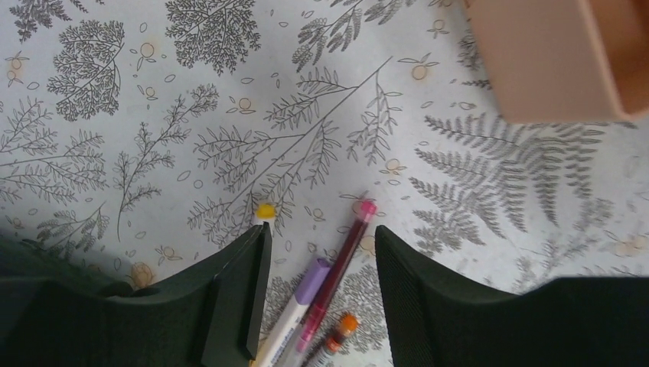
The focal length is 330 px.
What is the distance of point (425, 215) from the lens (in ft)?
0.672

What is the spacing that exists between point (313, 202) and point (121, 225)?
14.0 cm

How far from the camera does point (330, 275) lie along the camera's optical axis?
21.2 centimetres

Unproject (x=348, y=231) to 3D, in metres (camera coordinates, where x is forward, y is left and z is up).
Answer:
(0.212, -0.014, -0.029)

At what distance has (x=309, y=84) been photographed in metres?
0.200

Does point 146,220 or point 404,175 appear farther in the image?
point 146,220

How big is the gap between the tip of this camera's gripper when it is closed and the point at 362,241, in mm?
70

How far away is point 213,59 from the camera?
204 mm

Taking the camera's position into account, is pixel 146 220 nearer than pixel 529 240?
No

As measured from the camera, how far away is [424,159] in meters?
0.199

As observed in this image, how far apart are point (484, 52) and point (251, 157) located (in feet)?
0.490

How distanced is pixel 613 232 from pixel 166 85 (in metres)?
0.289

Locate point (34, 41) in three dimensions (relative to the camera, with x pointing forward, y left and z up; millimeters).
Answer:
(217, 194, 97)

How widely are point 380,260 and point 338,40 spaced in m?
0.133

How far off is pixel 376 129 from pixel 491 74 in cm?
7.0

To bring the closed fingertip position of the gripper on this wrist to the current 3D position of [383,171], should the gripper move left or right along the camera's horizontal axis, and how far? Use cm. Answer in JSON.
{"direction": "right", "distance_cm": 3.8}

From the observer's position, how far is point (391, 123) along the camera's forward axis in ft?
0.650

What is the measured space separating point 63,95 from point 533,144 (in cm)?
30.3

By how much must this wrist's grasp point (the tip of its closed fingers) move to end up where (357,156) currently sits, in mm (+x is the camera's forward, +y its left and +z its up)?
(54, -21, 38)

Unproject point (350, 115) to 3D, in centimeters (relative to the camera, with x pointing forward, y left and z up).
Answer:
(20.0, -1.5, 4.3)

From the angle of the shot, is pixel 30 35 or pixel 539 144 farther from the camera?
pixel 30 35

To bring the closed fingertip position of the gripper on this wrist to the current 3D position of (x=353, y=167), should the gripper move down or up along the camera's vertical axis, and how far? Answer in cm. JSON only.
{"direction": "up", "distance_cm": 3.1}

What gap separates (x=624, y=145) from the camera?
0.185 metres

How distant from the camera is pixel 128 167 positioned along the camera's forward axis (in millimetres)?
223

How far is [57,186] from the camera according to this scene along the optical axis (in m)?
0.233
